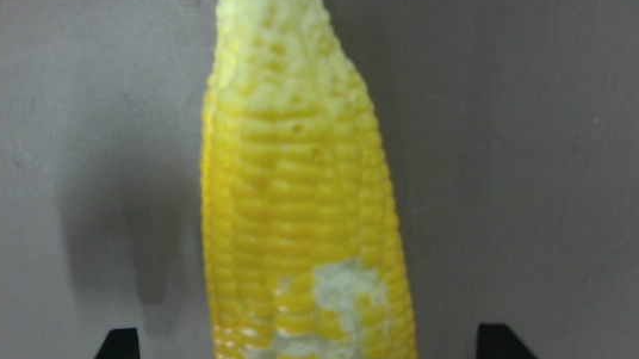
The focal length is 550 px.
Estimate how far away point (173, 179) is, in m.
0.143
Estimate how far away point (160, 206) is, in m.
0.145
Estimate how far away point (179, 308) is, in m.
0.154
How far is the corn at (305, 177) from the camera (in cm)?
12.2
